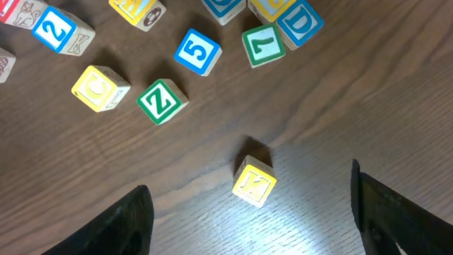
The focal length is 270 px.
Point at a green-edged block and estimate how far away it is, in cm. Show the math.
Location: (261, 39)
Opposite edges: (246, 51), (280, 38)
Apparent size = √((280 - 246)² + (51 - 38)²) = 36 px
Physical size ≈ 3.1 cm
Distance = focal length × physical size / apparent size = 270 × 3.1 / 36 = 23.2 cm
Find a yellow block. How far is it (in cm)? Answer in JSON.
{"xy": [132, 0], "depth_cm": 22.2}
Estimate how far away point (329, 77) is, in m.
0.261
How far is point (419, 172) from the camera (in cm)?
26.8
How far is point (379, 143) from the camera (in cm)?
26.6
